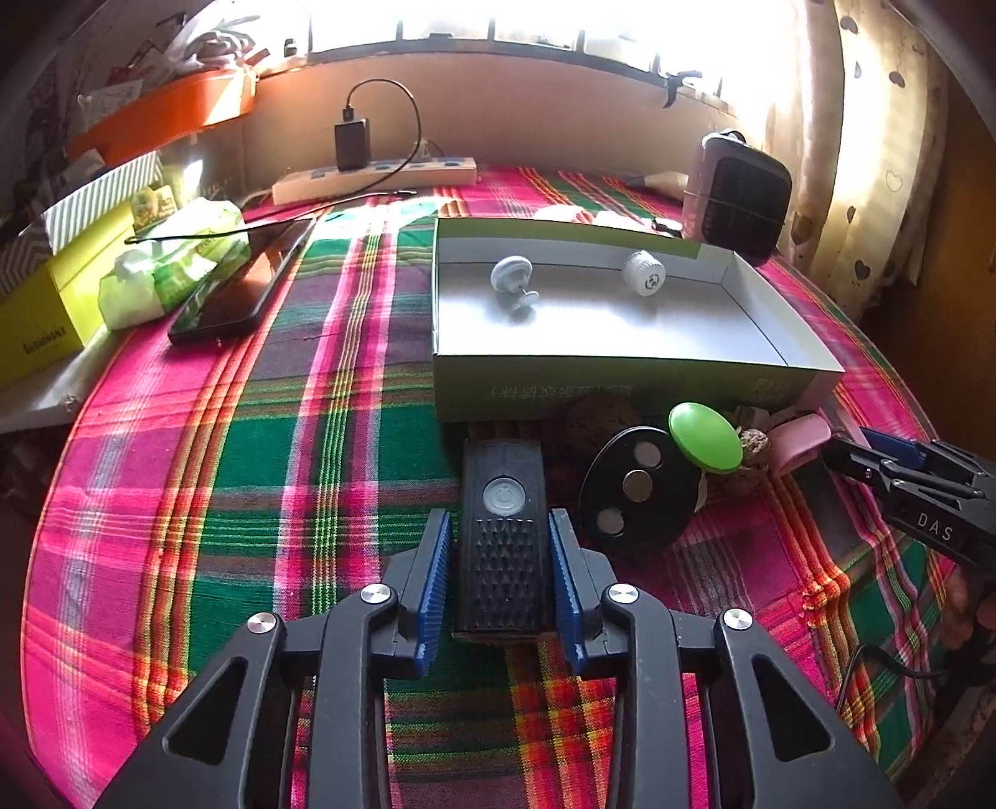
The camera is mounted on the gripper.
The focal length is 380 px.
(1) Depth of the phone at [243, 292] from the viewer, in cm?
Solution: ~20.6 cm
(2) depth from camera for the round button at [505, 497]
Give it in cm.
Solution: ~11.4 cm
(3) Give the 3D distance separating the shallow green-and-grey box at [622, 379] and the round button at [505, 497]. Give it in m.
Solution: ~0.069 m
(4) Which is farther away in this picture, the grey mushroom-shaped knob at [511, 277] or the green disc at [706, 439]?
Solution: the grey mushroom-shaped knob
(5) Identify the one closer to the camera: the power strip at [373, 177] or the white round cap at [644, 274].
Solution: the white round cap
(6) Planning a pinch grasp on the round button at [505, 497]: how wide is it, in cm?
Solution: ~1.3 cm
